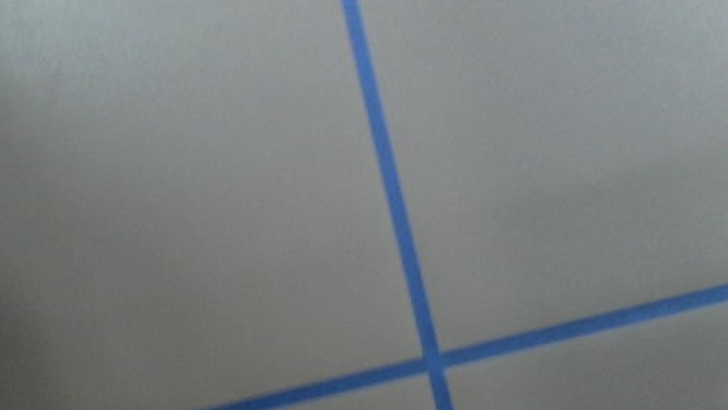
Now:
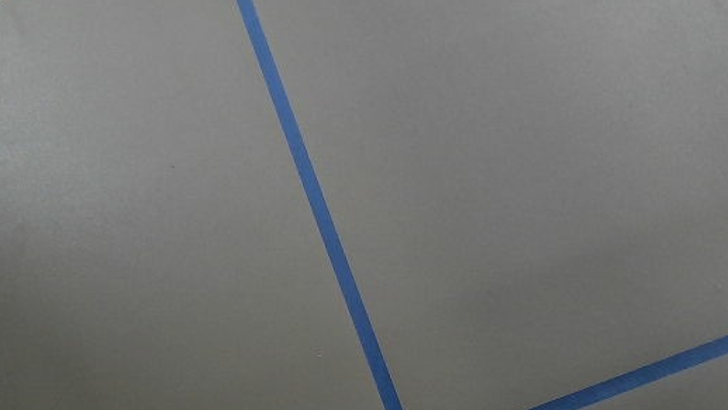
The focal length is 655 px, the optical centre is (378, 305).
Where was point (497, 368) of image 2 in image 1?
[531, 279]
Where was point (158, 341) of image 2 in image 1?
[188, 210]
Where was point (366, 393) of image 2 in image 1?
[395, 289]
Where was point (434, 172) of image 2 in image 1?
[494, 69]
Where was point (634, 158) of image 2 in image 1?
[704, 80]
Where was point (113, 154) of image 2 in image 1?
[158, 7]
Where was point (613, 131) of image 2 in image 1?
[687, 49]
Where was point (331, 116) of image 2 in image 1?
out of view
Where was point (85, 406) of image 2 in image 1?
[107, 267]
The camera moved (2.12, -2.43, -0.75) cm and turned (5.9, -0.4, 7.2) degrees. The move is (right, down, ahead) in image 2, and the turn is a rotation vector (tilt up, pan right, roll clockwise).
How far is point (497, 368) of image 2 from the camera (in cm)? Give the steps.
Match in image 1: (531, 279)
Lens distortion: small
With the camera's turn undone = (531, 279) rotated by (-5.9, 0.4, -7.2) degrees = (536, 327)
Parallax in y = 327 - 368 = -41 px
Pixels from centre = 327 - 305 = 22 px
Depth = (focal length × move down - pixels from centre × move ahead) / parallax = (655 × (-2.43) - 22 × (-0.75)) / (-41) = (-1591.65 - (-16.5)) / (-41) = -1575.15 / (-41) = 38.4 cm
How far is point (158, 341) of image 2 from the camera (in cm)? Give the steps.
Match in image 1: (188, 210)
Lens distortion: small
With the camera's turn undone = (188, 210) rotated by (-5.9, 0.4, -7.2) degrees = (188, 302)
Parallax in y = 302 - 341 = -39 px
Pixels from centre = 302 - 305 = -3 px
Depth = (focal length × move down - pixels from centre × move ahead) / parallax = (655 × (-2.43) - (-3) × (-0.75)) / (-39) = (-1591.65 - 2.25) / (-39) = -1593.9 / (-39) = 40.9 cm
